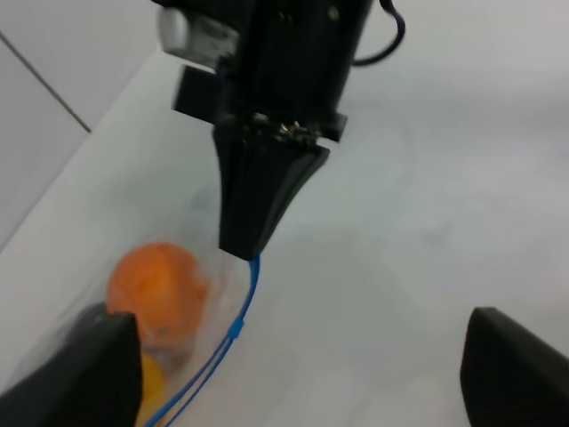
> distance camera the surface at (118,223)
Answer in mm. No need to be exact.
537
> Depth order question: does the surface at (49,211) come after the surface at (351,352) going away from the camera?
yep
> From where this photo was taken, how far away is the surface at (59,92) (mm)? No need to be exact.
612
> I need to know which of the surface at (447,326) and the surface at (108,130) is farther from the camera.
surface at (108,130)
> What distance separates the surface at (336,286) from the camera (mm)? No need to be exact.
403
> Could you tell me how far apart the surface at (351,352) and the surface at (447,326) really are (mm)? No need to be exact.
65
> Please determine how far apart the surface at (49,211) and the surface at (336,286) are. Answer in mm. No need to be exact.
345
